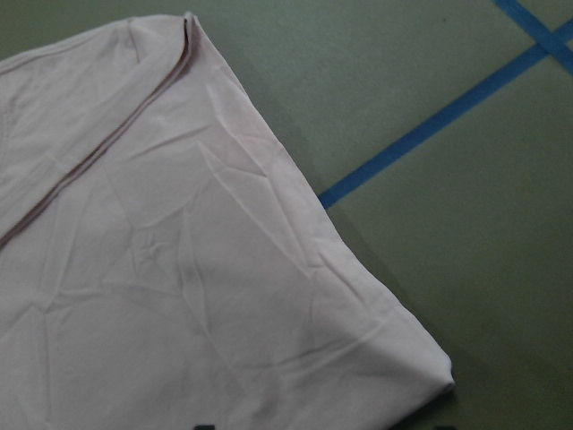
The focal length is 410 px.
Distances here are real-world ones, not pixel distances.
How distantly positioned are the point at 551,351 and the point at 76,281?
0.924ft

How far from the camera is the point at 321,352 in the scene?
228mm

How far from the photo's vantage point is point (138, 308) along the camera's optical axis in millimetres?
261

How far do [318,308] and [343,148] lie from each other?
9.7cm

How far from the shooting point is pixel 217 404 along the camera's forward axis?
236mm

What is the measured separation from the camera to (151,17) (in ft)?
1.030

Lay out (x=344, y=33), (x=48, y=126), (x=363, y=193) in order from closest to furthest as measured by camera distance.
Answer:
1. (x=363, y=193)
2. (x=344, y=33)
3. (x=48, y=126)

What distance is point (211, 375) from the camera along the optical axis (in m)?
0.240

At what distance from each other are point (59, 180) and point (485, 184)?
11.16 inches

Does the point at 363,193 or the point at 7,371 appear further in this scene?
the point at 7,371

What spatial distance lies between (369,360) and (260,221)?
100mm

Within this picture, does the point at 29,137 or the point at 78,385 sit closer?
the point at 78,385

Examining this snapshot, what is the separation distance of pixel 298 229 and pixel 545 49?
17.6cm

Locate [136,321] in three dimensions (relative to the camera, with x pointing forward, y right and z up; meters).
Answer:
(0.259, -0.095, -0.067)

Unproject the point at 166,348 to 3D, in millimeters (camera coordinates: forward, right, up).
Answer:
(250, -73, -82)

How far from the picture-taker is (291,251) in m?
0.240

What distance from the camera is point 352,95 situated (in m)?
0.260

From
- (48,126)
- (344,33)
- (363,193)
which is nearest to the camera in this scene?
(363,193)

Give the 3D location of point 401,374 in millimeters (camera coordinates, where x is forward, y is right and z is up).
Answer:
(215, 59, -84)

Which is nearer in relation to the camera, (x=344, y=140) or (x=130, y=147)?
(x=344, y=140)

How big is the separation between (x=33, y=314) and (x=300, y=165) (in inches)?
8.09

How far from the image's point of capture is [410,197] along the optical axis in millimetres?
237

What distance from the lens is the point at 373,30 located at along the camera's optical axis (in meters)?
0.267
